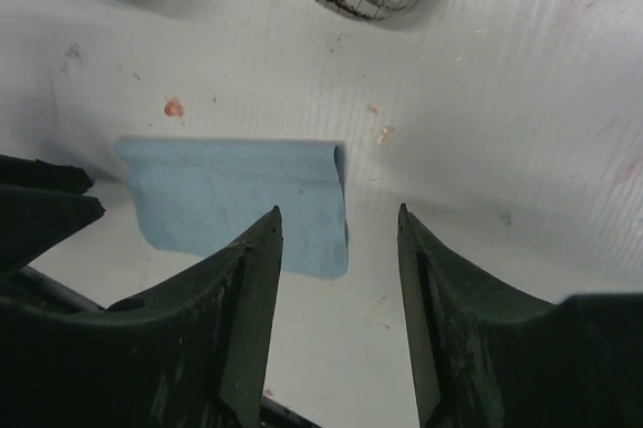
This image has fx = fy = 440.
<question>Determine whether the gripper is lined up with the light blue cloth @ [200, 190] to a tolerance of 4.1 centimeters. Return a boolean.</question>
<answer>false</answer>
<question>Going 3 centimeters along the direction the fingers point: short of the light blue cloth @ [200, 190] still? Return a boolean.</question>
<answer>true</answer>
